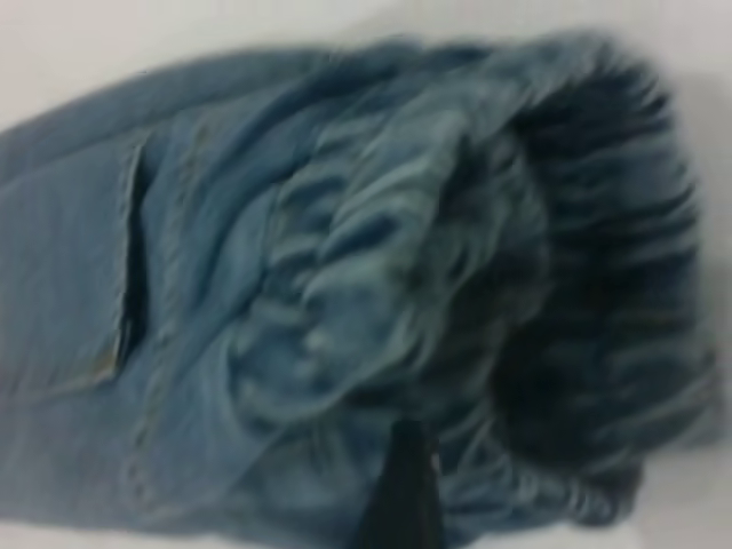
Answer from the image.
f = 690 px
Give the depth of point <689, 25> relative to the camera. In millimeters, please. 149
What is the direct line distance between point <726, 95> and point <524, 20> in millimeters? 51
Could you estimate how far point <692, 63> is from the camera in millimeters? 148
